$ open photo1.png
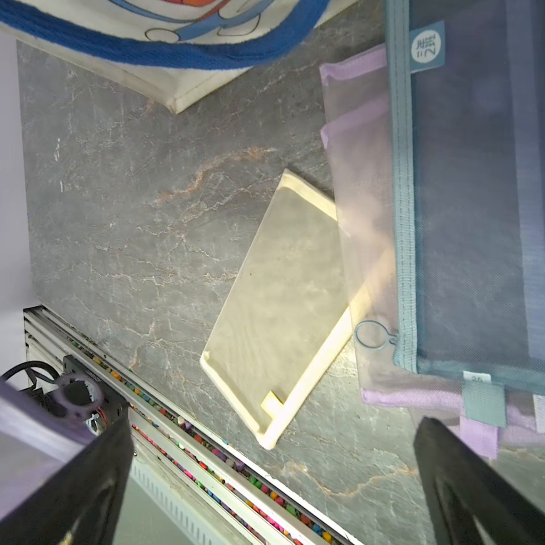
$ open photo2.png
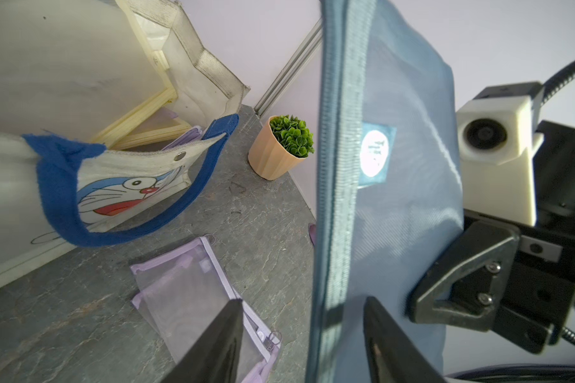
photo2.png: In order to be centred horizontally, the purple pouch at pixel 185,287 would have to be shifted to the right.
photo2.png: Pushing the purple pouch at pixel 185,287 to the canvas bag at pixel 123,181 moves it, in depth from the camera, closer
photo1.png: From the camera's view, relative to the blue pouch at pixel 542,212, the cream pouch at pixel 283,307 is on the left.
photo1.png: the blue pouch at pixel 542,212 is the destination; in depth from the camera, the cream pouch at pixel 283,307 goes closer
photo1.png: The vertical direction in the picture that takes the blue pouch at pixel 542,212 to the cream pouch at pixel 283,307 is down.
